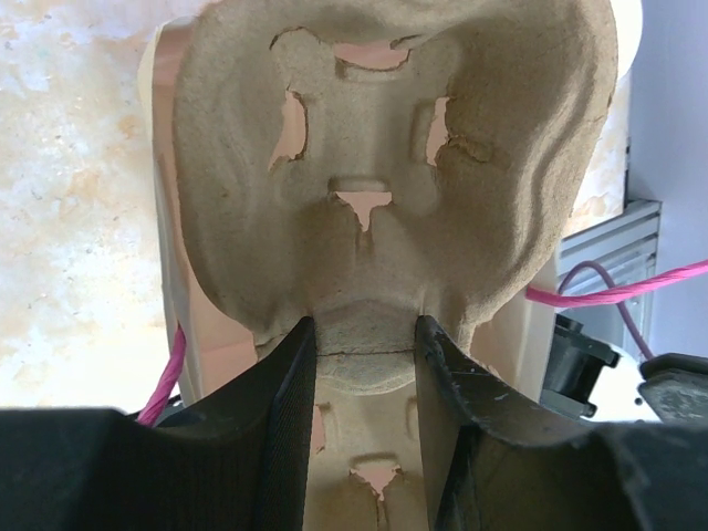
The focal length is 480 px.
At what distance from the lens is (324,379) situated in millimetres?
148

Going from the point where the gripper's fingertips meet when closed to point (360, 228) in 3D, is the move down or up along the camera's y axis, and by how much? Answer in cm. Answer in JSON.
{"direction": "up", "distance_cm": 3.1}

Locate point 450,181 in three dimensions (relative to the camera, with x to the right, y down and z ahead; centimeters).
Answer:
(2.9, -2.5, 14.5)

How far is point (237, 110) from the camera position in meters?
0.116

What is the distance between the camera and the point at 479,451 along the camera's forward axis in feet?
0.206

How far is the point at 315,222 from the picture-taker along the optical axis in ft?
0.483

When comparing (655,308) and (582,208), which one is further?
(655,308)

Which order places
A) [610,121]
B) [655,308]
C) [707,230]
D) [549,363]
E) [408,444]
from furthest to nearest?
[655,308] → [707,230] → [610,121] → [549,363] → [408,444]

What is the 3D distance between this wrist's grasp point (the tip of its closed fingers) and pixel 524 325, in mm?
78

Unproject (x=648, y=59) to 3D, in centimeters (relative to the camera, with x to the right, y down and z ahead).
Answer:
(35.6, -24.9, 56.2)

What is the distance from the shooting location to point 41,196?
1.022ft

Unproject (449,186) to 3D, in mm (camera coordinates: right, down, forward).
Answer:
(29, -24, 145)

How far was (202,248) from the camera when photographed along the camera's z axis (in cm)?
12.2

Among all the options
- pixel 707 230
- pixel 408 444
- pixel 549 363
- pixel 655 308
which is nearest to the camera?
pixel 408 444

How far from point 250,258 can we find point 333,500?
0.320 ft

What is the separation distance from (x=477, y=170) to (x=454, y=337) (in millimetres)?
49

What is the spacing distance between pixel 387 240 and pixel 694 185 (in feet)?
1.972

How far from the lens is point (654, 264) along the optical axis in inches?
25.60

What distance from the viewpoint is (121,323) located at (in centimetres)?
35.7

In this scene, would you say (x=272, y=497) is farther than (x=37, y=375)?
No

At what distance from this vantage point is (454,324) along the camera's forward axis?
0.140m

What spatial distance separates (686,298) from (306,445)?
2.288 feet

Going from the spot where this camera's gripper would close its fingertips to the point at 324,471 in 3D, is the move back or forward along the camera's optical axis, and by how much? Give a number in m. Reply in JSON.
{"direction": "forward", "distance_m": 0.022}

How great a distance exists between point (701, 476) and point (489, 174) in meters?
0.109

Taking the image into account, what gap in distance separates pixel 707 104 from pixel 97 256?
641 mm

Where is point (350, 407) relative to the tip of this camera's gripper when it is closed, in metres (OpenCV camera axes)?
(-0.005, 0.029, 0.013)

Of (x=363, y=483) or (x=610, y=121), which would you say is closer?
(x=363, y=483)
